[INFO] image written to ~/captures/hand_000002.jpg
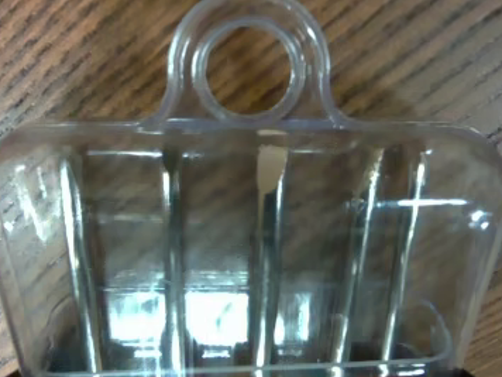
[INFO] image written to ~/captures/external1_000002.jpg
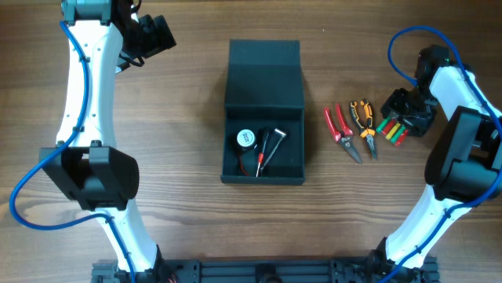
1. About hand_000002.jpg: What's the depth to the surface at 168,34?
The surface at 168,34 is at a depth of 70 mm.
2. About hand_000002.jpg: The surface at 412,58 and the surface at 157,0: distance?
distance from the surface at 412,58 to the surface at 157,0 is roughly 40 mm
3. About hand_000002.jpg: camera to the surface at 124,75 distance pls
The camera is separated from the surface at 124,75 by 72 mm.
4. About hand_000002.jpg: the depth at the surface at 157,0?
Relative to the camera, the surface at 157,0 sits at a depth of 68 mm.
